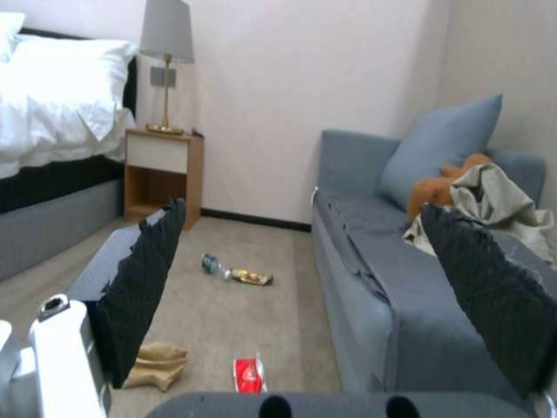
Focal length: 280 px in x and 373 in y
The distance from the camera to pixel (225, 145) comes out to 2.03 m.
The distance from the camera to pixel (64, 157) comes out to 1.24 m.
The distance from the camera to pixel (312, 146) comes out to 2.01 m.
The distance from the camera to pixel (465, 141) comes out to 1.21 m.
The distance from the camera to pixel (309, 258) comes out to 1.67 m.
